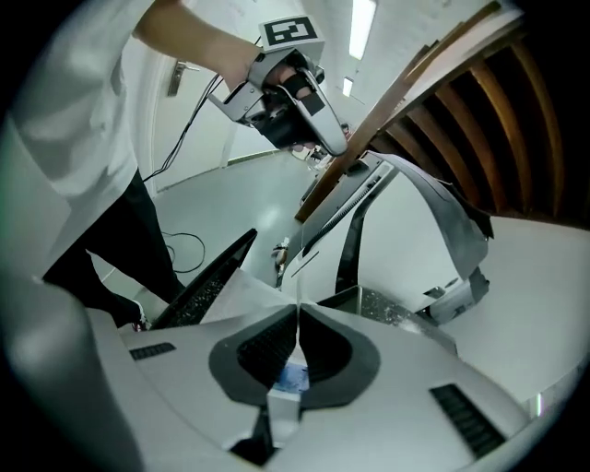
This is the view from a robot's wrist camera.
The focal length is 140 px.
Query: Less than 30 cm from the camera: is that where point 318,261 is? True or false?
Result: false
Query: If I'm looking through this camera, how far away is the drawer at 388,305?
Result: approx. 16.7 cm
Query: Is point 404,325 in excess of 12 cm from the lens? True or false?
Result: true
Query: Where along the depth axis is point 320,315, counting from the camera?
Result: approx. 8.5 cm
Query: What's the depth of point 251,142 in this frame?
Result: approx. 202.6 cm
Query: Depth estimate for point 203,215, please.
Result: approx. 110.4 cm
